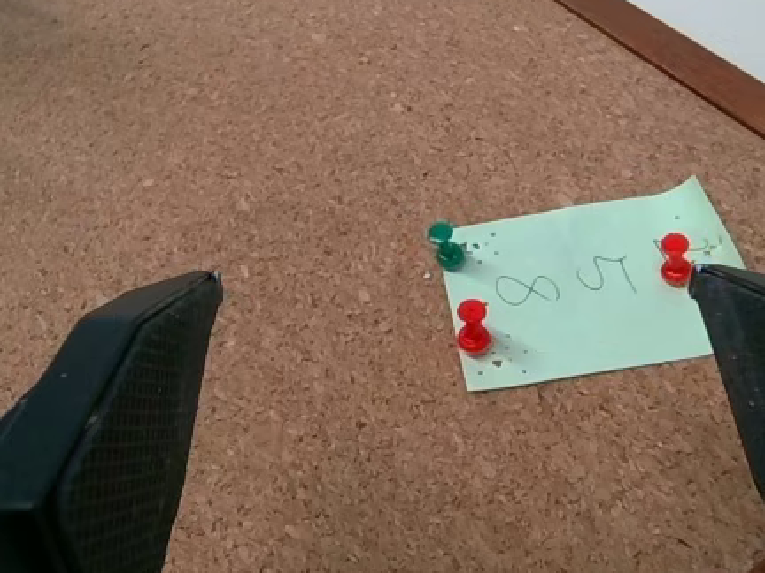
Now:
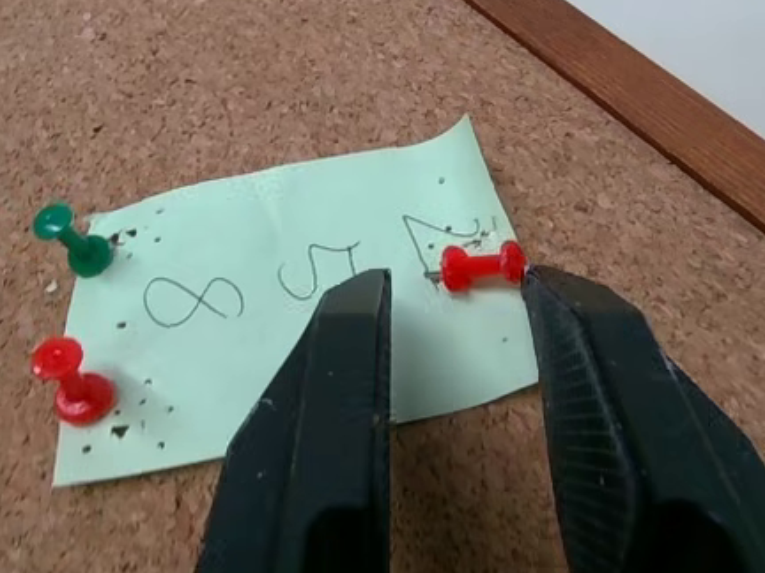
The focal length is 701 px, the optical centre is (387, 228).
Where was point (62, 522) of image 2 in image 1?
[474, 408]
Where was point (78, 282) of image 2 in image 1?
[446, 273]
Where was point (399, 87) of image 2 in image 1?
[626, 138]
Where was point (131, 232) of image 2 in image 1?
[475, 245]
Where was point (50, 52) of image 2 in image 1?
[376, 121]
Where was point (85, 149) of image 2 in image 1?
[421, 187]
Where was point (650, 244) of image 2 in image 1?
out of view
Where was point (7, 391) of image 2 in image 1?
[418, 337]
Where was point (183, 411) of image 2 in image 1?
[533, 353]
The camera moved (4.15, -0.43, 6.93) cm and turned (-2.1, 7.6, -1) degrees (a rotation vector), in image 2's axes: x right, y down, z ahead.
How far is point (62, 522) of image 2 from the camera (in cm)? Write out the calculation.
Same point in image 1: (474, 408)
Lens distortion: small
Without the rotation = (474, 408) rotated by (2.1, -7.6, 1) degrees = (377, 380)
Shift in x = 377 - 62 = 315 px
Pixels from centre = 377 - 387 = -10 px
Depth = (focal length * move right - pixels from centre * move ahead) / shift = (701 * 4.15 - (-10) * 6.93) / 315 = (2909.15 - (-69.3)) / 315 = 2978.45 / 315 = 9.5 cm
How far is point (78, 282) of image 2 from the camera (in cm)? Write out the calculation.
Same point in image 1: (446, 273)
Lens distortion: small
Without the rotation = (446, 273) rotated by (2.1, -7.6, 1) degrees = (352, 247)
Shift in x = 352 - 78 = 274 px
Pixels from centre = 352 - 387 = -35 px
Depth = (focal length * move right - pixels from centre * move ahead) / shift = (701 * 4.15 - (-35) * 6.93) / 274 = (2909.15 - (-242.55)) / 274 = 3151.7 / 274 = 11.5 cm
